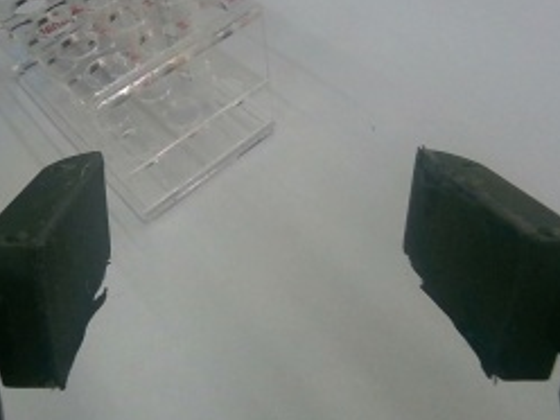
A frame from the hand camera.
the point at [531, 32]/the point at [55, 281] closer to camera:
The point at [55, 281].
the point at [75, 315] or the point at [190, 337] in front:
The point at [75, 315].
which nearer the point at [21, 339] or the point at [254, 260]:
The point at [21, 339].
measured distance the point at [175, 1] to the point at [21, 339]:
16.6 cm.
the point at [175, 1] camera depth:
19.7 cm.
estimated 3D distance, the point at [75, 315] to the point at [531, 32]:
28.3 cm.
Distance (the point at [55, 281], the point at [190, 337]):
12.4 cm.
